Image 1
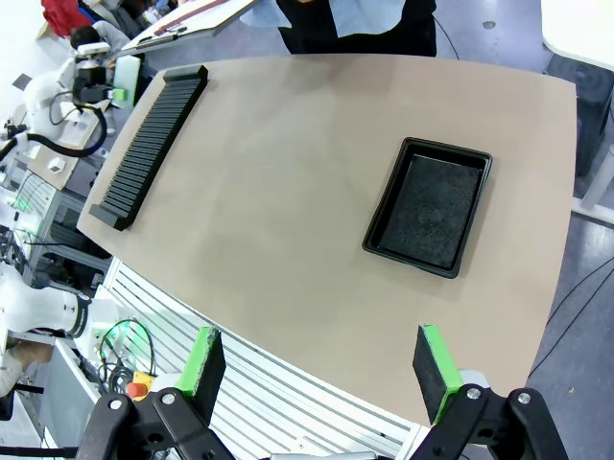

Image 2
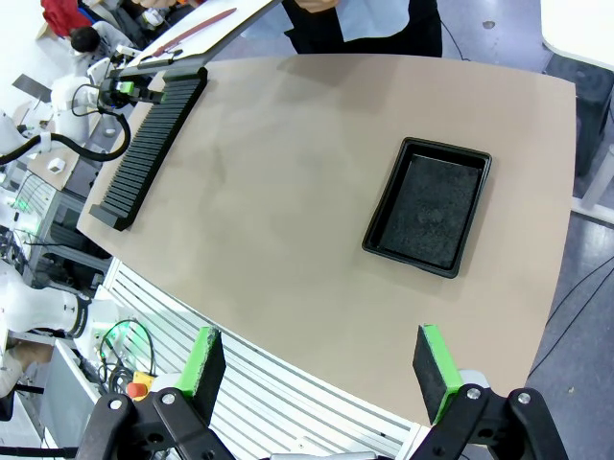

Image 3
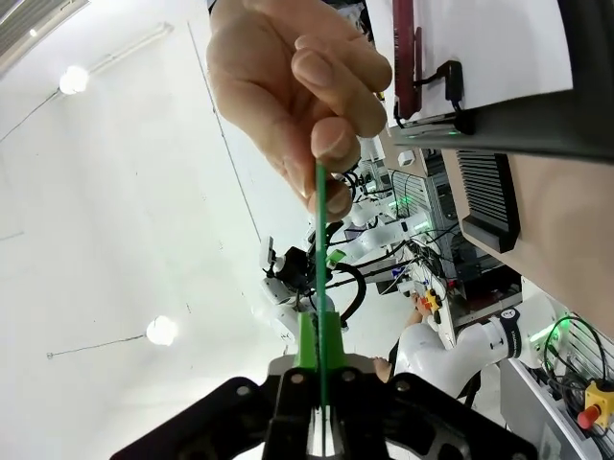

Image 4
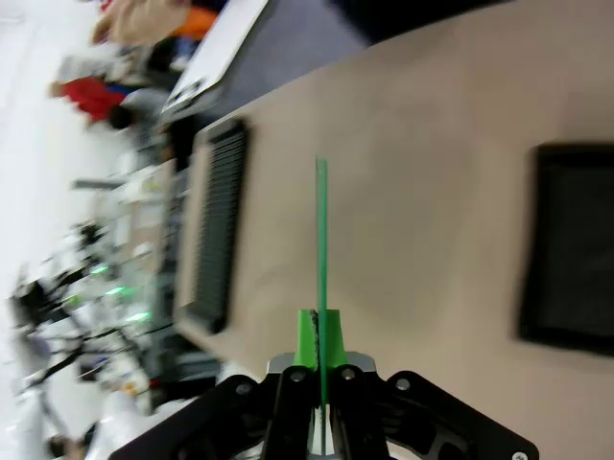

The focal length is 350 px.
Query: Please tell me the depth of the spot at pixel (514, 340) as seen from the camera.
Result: 30.6 cm
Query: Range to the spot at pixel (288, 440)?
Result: 7.8 cm
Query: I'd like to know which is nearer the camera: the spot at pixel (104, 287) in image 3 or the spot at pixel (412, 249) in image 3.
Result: the spot at pixel (412, 249) in image 3
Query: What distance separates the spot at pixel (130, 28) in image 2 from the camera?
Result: 269.8 cm
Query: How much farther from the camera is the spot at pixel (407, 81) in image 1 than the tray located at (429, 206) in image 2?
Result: 9.9 cm
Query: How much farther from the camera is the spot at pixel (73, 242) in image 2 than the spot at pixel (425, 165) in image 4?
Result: 155.8 cm
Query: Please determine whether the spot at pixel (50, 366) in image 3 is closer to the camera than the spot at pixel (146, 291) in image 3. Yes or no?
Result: yes
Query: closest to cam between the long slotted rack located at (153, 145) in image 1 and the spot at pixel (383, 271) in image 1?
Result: the spot at pixel (383, 271) in image 1
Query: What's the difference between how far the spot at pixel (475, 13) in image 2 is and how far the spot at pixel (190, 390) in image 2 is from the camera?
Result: 153.6 cm
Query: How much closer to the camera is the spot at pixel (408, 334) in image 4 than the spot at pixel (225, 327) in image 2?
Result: 16.3 cm
